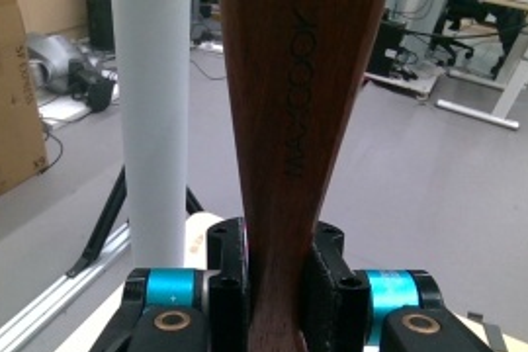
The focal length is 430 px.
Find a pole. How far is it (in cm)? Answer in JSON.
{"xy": [153, 126], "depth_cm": 12.2}
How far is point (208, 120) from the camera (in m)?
2.209
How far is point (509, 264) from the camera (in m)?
1.560
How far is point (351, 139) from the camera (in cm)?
221.0
